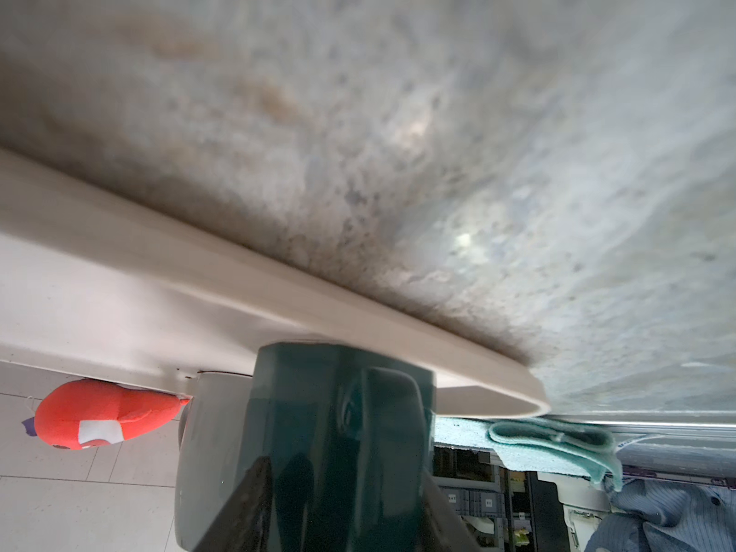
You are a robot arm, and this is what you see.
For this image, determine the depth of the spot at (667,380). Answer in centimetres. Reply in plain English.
Measured from the camera, the spot at (667,380) is 12.2 cm away.
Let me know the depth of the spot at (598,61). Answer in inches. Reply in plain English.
The spot at (598,61) appears at a camera distance of 1.3 in.
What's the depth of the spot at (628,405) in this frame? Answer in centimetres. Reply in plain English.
The distance between the lens and the spot at (628,405) is 16.6 cm.
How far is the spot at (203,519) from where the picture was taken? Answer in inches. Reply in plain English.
Looking through the camera, the spot at (203,519) is about 7.1 in away.
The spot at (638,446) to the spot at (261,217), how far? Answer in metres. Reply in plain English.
The estimated distance from the spot at (261,217) to the spot at (638,446) is 0.319 m.
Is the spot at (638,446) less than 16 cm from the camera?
no
